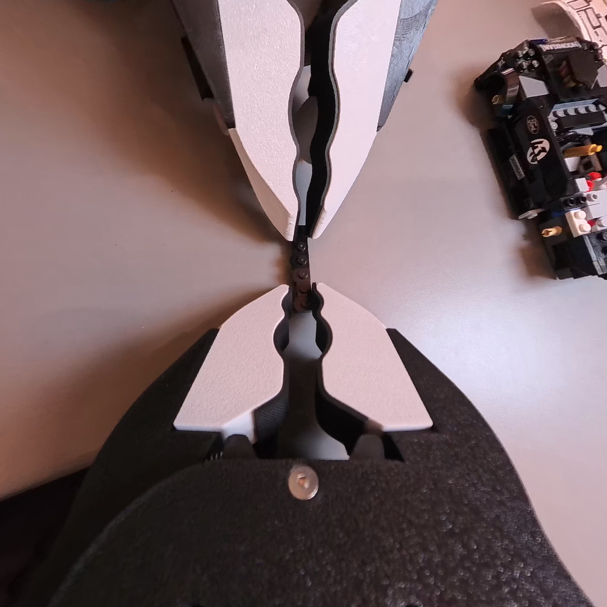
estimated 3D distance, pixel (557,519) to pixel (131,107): 14 inches
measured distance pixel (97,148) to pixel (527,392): 12 inches
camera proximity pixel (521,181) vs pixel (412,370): Pixel (412,370)
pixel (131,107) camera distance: 6 inches
